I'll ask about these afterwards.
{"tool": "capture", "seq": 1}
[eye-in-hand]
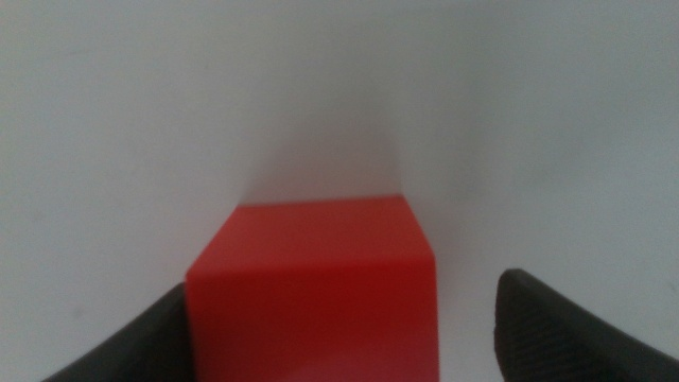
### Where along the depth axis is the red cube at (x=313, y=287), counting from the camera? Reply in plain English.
Measured from the camera, the red cube at (x=313, y=287) is 10.1 centimetres away.

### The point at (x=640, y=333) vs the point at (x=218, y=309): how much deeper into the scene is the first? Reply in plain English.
From the viewpoint, the point at (x=640, y=333) is farther than the point at (x=218, y=309) by approximately 5.7 centimetres.

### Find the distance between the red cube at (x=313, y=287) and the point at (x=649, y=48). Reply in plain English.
Straight-line distance, the red cube at (x=313, y=287) to the point at (x=649, y=48): 12.4 centimetres.

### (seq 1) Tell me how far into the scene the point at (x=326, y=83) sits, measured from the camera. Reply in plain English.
The camera is separated from the point at (x=326, y=83) by 14.4 centimetres.

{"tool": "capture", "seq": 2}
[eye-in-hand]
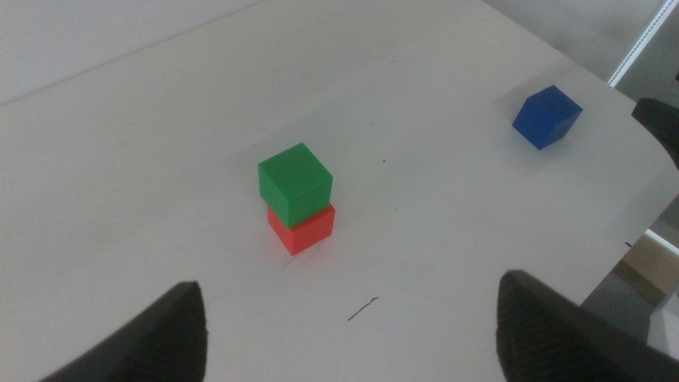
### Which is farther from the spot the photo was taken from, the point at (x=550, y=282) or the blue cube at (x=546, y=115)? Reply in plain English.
Between the point at (x=550, y=282) and the blue cube at (x=546, y=115), the one lying at greater depth is the blue cube at (x=546, y=115).

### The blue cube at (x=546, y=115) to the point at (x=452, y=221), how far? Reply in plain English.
The distance of the blue cube at (x=546, y=115) from the point at (x=452, y=221) is about 18.5 centimetres.

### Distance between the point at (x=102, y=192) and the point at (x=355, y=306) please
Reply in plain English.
The estimated distance from the point at (x=355, y=306) to the point at (x=102, y=192) is 31.0 centimetres.

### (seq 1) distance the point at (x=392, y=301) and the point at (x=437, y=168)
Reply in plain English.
The point at (x=392, y=301) and the point at (x=437, y=168) are 5.9 centimetres apart.

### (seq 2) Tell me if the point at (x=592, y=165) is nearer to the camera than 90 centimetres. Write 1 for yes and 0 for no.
1

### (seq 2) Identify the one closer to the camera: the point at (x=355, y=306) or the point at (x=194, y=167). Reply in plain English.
The nearer to the camera, of the point at (x=355, y=306) and the point at (x=194, y=167), is the point at (x=355, y=306).

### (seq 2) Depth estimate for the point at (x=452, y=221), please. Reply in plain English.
As far as I can tell, the point at (x=452, y=221) is 55.5 centimetres from the camera.

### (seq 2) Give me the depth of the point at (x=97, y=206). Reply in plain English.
The point at (x=97, y=206) sits 53.0 centimetres from the camera.

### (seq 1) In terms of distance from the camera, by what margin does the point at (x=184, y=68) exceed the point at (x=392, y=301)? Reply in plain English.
From the camera, the point at (x=184, y=68) is more distant than the point at (x=392, y=301) by 4.0 centimetres.

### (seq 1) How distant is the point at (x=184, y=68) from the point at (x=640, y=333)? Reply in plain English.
The point at (x=640, y=333) and the point at (x=184, y=68) are 16.7 centimetres apart.

